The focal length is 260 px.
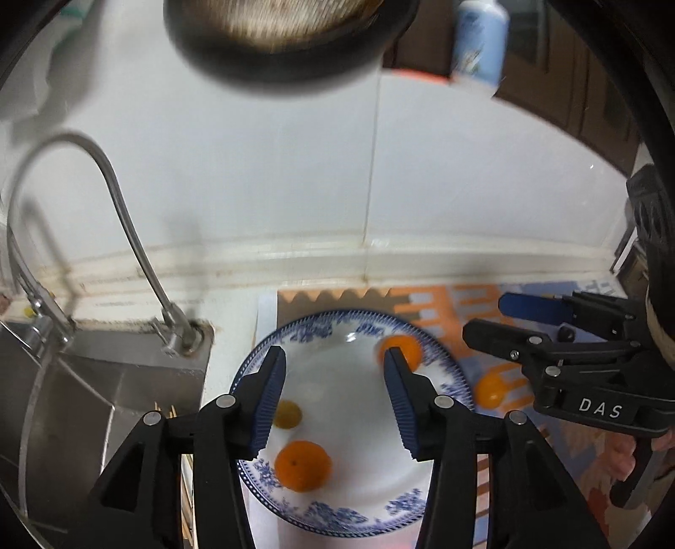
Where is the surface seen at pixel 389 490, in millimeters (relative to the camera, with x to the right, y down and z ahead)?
(42, 157, 152)

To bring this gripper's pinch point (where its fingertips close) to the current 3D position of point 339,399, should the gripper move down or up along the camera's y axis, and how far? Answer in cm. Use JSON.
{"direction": "down", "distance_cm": 6.4}

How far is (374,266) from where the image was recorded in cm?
32.1

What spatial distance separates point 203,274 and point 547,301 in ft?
1.16

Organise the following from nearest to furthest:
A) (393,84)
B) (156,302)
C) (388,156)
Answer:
(393,84) → (388,156) → (156,302)

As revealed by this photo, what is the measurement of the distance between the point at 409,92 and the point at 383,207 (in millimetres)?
133

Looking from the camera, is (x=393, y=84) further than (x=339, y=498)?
Yes

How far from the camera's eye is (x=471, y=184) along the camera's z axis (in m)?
0.26

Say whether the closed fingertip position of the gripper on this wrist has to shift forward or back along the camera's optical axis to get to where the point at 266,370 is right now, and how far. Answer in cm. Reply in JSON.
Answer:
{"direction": "back", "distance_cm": 3.0}

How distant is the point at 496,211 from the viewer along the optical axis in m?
0.29

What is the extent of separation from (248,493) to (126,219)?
23.7 cm

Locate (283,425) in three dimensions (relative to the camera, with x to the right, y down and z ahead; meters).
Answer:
(-0.043, 0.116, 0.192)

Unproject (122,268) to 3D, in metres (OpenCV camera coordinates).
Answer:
(-0.300, -0.026, 0.278)

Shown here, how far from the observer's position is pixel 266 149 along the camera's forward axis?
22.1 centimetres

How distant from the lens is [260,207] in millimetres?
266

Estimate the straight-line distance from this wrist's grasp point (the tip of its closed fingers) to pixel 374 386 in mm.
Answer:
113

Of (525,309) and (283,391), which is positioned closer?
(525,309)

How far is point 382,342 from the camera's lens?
25.3 cm

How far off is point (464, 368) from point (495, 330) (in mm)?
141

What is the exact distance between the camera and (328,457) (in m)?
0.16

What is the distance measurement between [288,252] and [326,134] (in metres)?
0.14

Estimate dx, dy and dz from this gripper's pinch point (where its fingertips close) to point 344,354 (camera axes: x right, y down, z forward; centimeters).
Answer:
(0.9, 3.0, 11.6)

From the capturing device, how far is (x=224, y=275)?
0.30 m

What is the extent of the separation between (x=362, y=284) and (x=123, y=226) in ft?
0.87

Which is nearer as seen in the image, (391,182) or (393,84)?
(393,84)

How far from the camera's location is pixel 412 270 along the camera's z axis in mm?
330

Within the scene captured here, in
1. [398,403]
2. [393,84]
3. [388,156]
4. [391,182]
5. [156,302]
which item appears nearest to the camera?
[398,403]
